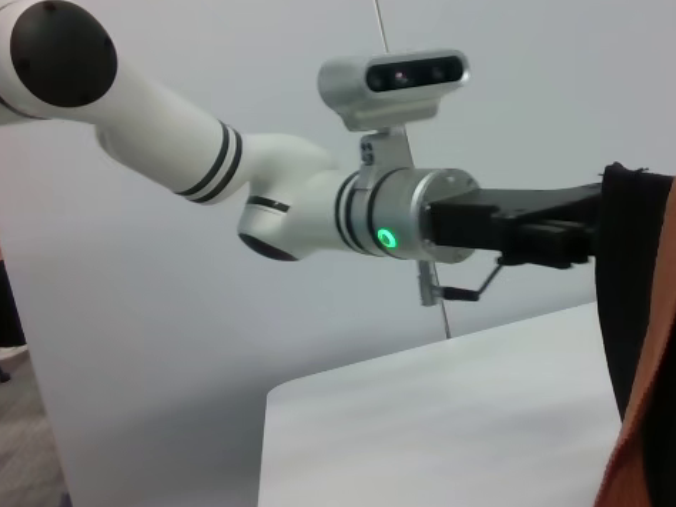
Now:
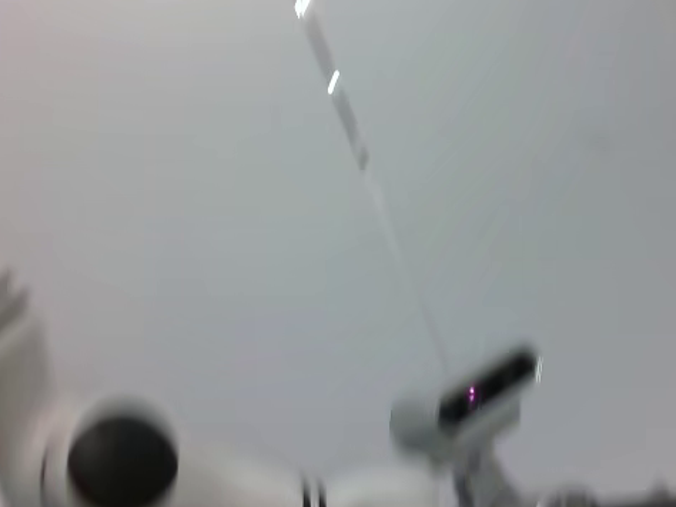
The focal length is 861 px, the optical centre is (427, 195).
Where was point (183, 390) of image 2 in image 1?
[122, 21]
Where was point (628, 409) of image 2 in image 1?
[551, 135]
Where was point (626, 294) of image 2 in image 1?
[579, 29]
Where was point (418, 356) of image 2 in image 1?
[365, 43]
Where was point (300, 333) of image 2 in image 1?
out of view
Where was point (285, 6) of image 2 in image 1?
out of view
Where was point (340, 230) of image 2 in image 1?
out of view
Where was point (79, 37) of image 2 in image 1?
out of view
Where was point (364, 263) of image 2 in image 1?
out of view
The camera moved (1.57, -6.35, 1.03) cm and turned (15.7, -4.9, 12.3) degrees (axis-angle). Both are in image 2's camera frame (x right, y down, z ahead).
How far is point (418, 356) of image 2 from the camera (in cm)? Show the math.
In image 1: (365, 43)
Lens distortion: small
With the camera's turn undone = (365, 43) rotated by (-15.7, 4.9, -12.3) degrees = (434, 288)
Parallax in y = 288 - 356 = -68 px
Pixels from centre = 288 - 195 = 93 px
Depth = (focal length × move down - pixels from centre × move ahead) / parallax = (861 × (-6.35) - 93 × 1.03) / (-68) = (-5467.35 - 95.79) / (-68) = -5563.14 / (-68) = 81.8 cm
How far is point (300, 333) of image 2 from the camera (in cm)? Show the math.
In image 1: out of view, so can't triangulate
Depth by eye ≈ 82.7 cm
